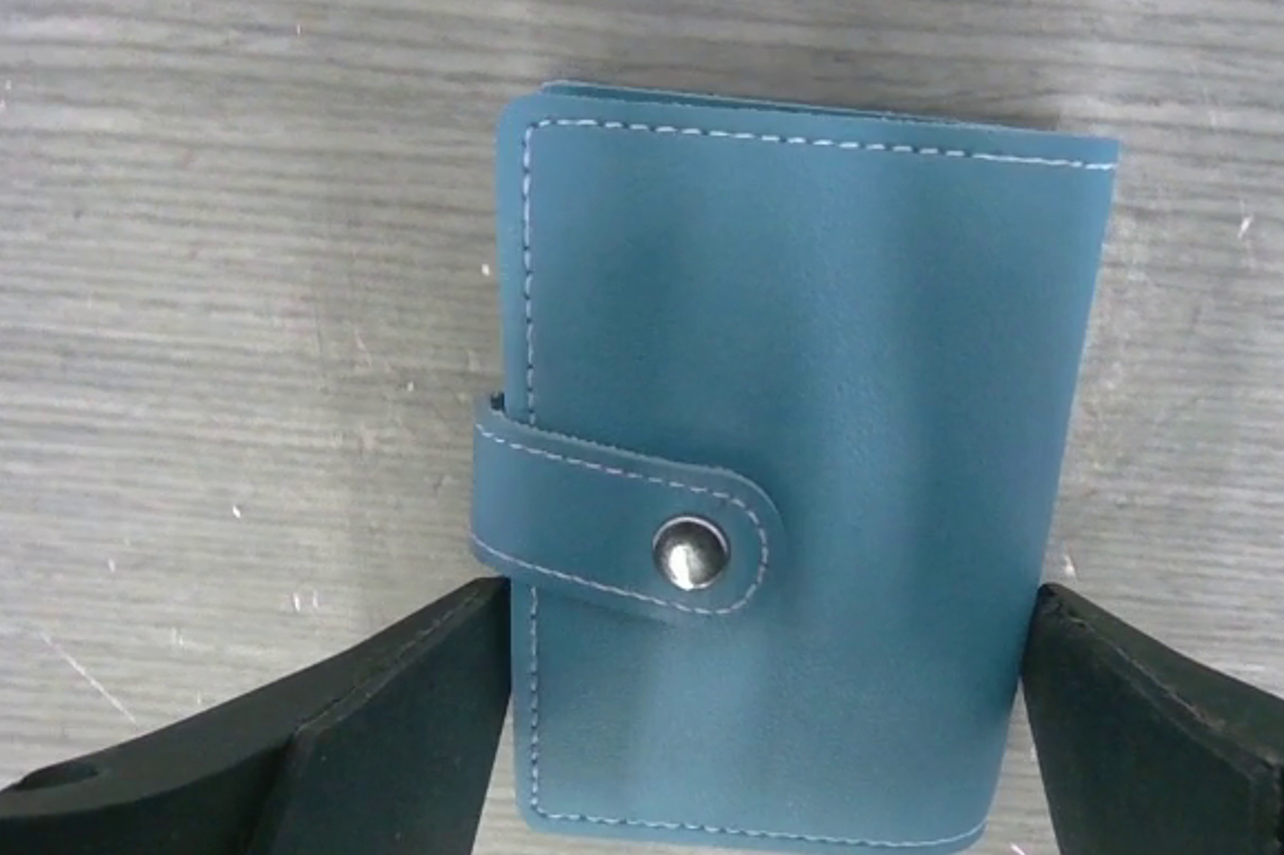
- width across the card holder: 0.076 meters
